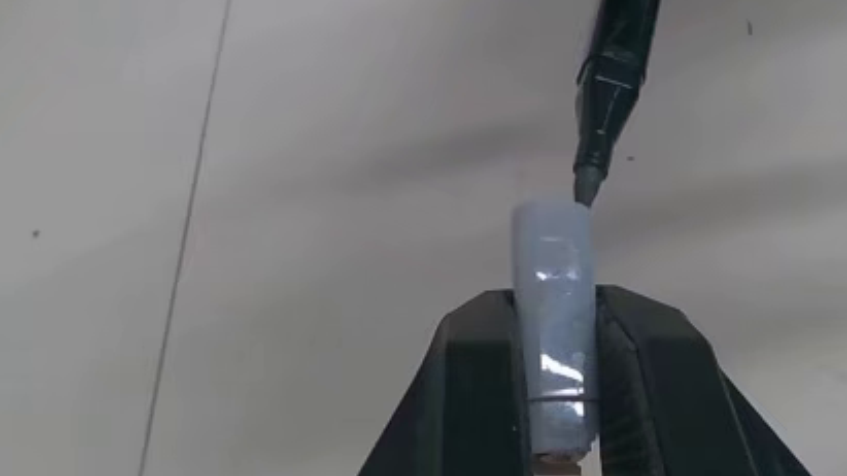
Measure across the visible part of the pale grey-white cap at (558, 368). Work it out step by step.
Physical size ≈ 3.1 cm
Opposite edges: (548, 201), (564, 464)
Size in pixels = √((564 - 548)² + (464 - 201)²) = 263 px
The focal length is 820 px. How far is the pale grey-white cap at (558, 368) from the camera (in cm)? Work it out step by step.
Distance = focal length × physical size / size in pixels = 820 × 3.1 / 263 = 9.7 cm
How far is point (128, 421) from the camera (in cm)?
25.7
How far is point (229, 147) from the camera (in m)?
0.311
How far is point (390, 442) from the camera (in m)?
0.072
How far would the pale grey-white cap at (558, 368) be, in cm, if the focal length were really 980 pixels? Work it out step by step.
Distance = focal length × physical size / size in pixels = 980 × 3.1 / 263 = 11.6 cm
